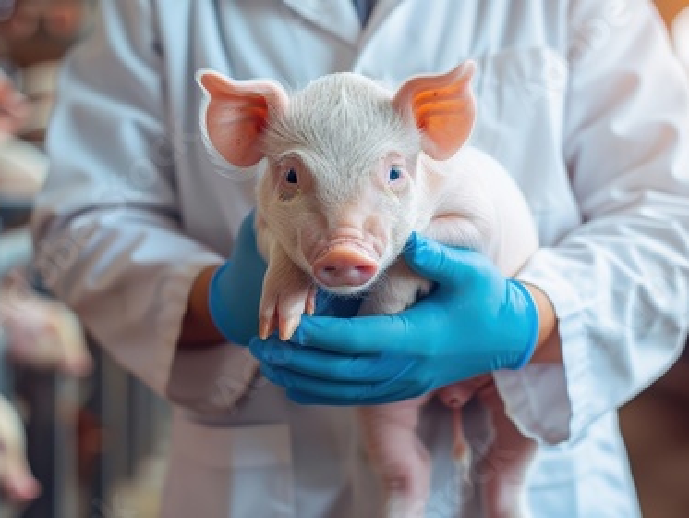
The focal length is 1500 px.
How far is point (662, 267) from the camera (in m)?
1.190
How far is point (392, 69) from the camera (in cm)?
117.4
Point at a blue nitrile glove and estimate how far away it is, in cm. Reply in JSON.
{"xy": [409, 339], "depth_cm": 103.5}
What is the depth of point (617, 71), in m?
1.253
